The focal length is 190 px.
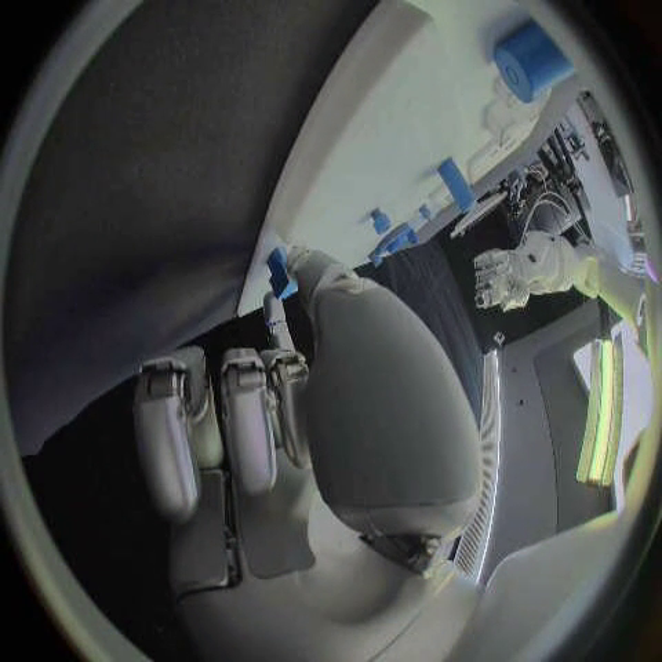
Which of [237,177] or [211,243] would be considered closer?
[237,177]

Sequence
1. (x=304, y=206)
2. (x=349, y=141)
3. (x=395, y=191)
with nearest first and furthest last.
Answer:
1. (x=349, y=141)
2. (x=304, y=206)
3. (x=395, y=191)

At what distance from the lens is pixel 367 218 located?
5.42 inches

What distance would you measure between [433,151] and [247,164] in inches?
4.60

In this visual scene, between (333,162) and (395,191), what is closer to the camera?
(333,162)

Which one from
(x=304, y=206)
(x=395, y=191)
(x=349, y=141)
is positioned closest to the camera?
(x=349, y=141)

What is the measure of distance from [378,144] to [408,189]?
8.1 cm

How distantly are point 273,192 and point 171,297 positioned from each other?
0.287 feet

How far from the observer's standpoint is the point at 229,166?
0.202 feet

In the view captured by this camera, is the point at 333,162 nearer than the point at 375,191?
Yes

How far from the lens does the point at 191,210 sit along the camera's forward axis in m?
0.065

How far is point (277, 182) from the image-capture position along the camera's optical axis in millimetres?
86

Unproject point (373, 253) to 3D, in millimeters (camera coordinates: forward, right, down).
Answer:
(298, 80, -105)

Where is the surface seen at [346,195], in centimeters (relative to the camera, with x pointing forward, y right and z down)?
(9.4, 1.2, -6.2)

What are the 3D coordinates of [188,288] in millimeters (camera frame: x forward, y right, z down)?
(105, -95, -23)

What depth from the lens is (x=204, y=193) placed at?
64 millimetres

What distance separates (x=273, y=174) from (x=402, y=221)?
0.223 meters

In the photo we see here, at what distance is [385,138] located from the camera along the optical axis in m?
0.066

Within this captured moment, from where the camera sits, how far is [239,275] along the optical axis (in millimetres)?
135

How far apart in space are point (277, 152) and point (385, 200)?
89 millimetres

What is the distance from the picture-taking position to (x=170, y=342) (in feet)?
0.453

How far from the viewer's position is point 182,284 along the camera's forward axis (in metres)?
0.098

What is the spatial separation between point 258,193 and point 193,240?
0.133ft
